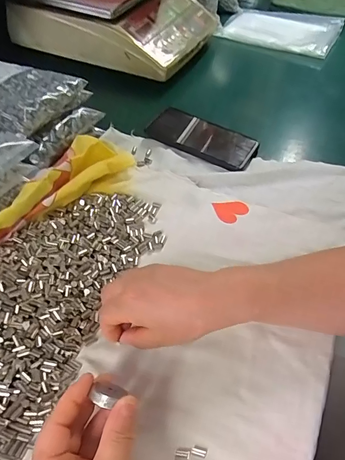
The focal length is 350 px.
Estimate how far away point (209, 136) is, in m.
0.528
